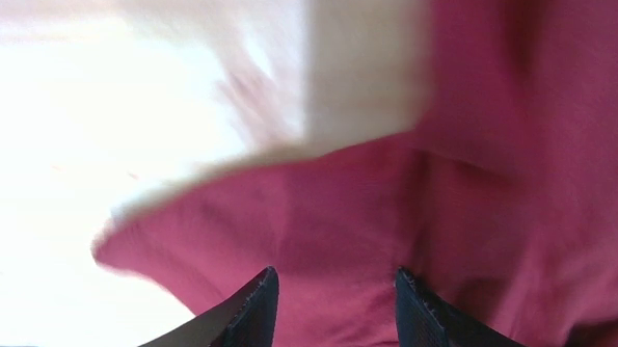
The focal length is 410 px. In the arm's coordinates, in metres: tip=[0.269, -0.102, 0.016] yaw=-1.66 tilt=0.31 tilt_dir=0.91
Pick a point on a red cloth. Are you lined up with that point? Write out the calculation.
Red cloth: at (520, 199)
Going straight down, the gripper lands at: (339, 273)
Offset right in the image ~ 0.052 m
Offset up in the image ~ 0.044 m
Image right, in the arm's axes = (cos(yaw), sin(yaw)) = (cos(-1.66), sin(-1.66)) = (-0.089, -0.996)
Image up, in the arm's axes = (-sin(yaw), cos(yaw)) = (0.996, -0.089)
Move = offset right * image right + offset up * image up = 0.052 * (-0.089, -0.996) + 0.044 * (0.996, -0.089) = (0.039, -0.056) m
New position = tip + move = (0.269, -0.102) + (0.039, -0.056) = (0.308, -0.158) m
Length of the move = sqrt(0.039**2 + (-0.056)**2) = 0.068 m
Lined up (within 0.02 m)? 0.068 >= 0.02, so no
